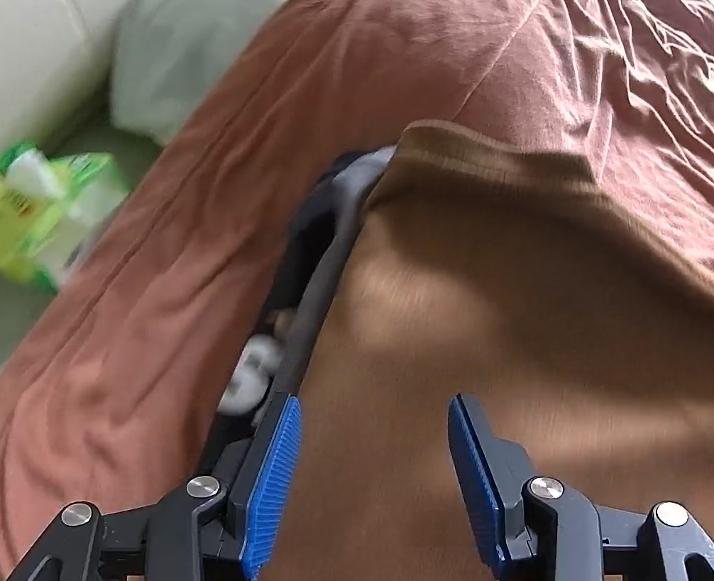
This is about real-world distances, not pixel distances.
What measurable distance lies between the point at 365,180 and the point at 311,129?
75 mm

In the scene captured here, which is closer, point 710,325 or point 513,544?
point 513,544

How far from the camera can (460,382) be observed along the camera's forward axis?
14.7 centimetres

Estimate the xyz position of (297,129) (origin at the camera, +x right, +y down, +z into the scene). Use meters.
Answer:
(-0.036, -0.094, 0.243)

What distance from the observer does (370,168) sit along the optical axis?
195 millimetres

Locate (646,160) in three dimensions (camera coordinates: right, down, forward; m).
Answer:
(0.264, -0.119, 0.323)

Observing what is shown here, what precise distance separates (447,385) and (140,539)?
11.0 cm

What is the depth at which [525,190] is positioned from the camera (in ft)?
0.546

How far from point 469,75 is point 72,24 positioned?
29.4 cm

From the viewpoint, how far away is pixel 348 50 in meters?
0.235

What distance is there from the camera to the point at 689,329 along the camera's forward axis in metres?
0.147

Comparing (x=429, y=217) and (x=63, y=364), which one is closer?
(x=429, y=217)

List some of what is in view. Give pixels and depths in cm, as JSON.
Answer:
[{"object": "brown garment", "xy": [545, 337], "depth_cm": 15.5}, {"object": "pale green pillow", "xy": [211, 11], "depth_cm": 26.1}, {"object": "rust-coloured blanket", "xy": [651, 32], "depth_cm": 37.8}, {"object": "green-yellow tissue pack", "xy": [41, 216], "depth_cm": 21.4}]

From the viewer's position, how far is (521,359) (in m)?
0.152

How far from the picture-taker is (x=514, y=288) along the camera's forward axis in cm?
16.3

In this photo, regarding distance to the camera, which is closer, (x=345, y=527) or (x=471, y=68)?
(x=345, y=527)

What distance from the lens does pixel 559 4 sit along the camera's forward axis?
0.952 feet

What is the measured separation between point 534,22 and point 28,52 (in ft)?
1.231
